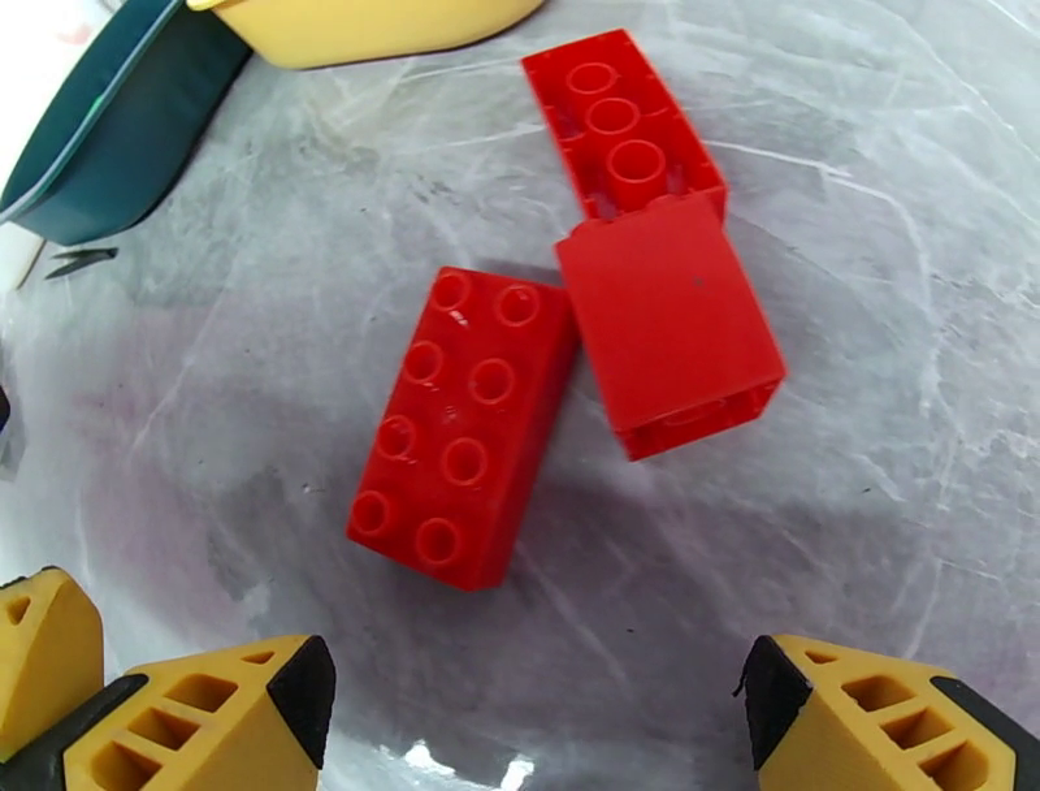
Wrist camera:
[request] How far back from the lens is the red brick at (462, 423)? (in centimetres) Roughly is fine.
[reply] 11 cm.
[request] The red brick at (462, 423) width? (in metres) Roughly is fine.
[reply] 0.03 m.
